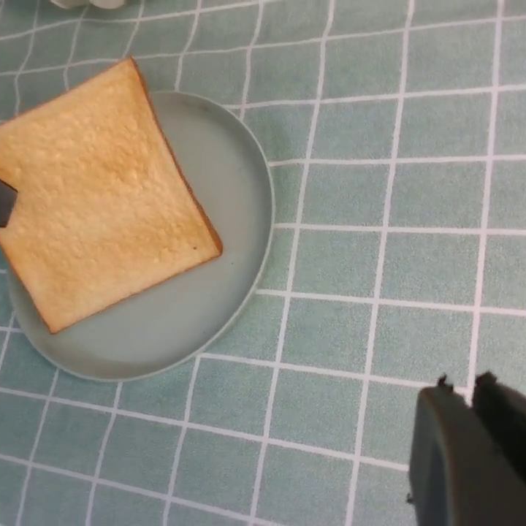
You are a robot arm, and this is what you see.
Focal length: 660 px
<question>Before I do anything, I need to know how wide the slice located at (109, 231) is. Round it.</question>
<answer>around 11 centimeters</answer>
<question>From the plate located at (145, 334), how far is the slice located at (109, 231)? Round it.</question>
<answer>around 7 centimeters</answer>
<question>What's the z-distance of the plate located at (145, 334) from the camera? Round it.</question>
<answer>around 40 centimeters</answer>
